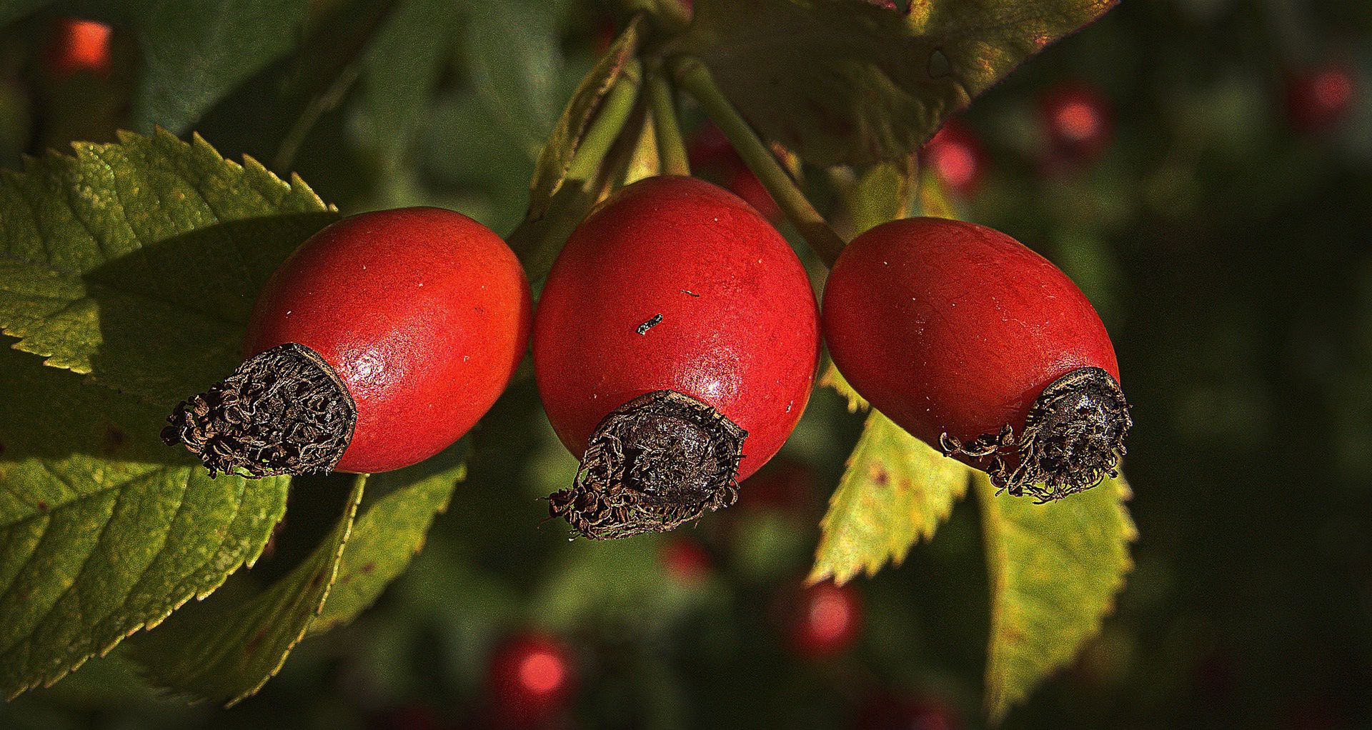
The distance from the camera to the ripe red fruit at (368,350) is 67 millimetres.
As the crow flies, the ripe red fruit at (368,350) to the green stem at (577,181) is 19 millimetres.
From the lens, the fruit stem attachment at (757,158) is about 84 millimetres away.
Relative to the camera, the green stem at (577,181) sits at a depth of 81 millimetres.
